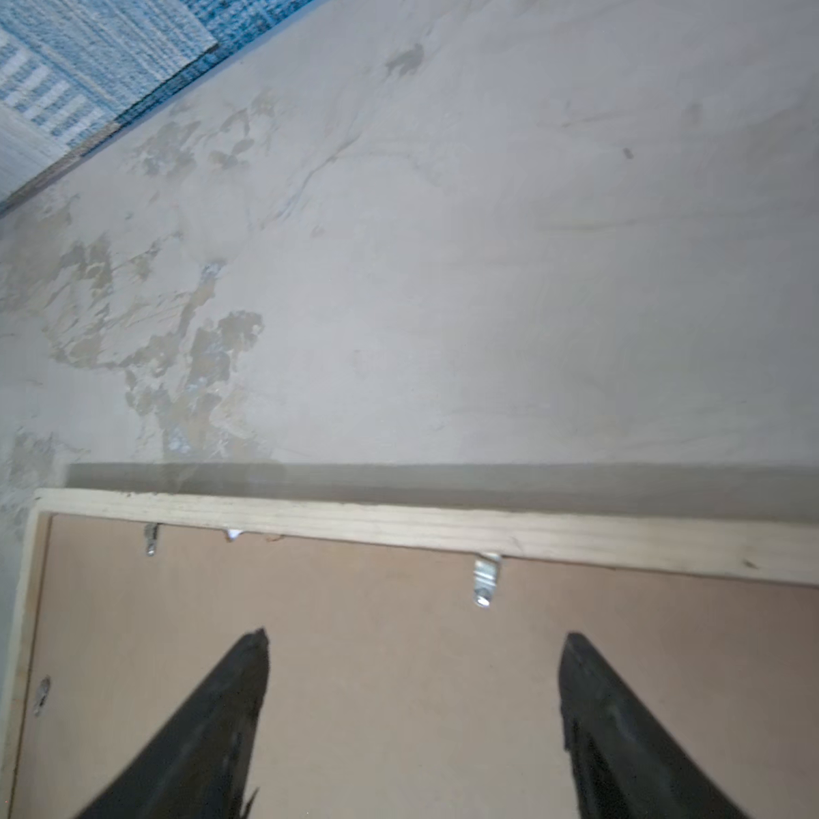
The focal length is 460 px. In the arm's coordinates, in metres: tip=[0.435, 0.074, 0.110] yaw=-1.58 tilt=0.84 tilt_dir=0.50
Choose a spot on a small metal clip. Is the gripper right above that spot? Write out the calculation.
Small metal clip: at (489, 561)
Where the gripper would land: (525, 602)
Offset right in the image ≈ -0.013 m
Offset up in the image ≈ 0.013 m
Image right, in the arm's axes = (cos(yaw), sin(yaw)) = (cos(-1.58), sin(-1.58)) = (-0.009, -1.000)
Image up, in the arm's axes = (-sin(yaw), cos(yaw)) = (1.000, -0.009)
Move = offset right · image right + offset up · image up = -0.013 · (-0.009, -1.000) + 0.013 · (1.000, -0.009) = (0.013, 0.013) m
Target = tip + move = (0.435, 0.074) + (0.013, 0.013) = (0.448, 0.087) m
Distance to move = √(0.013² + 0.013²) = 0.018 m
Lined up (within 0.02 m)? 0.018 < 0.02, so yes
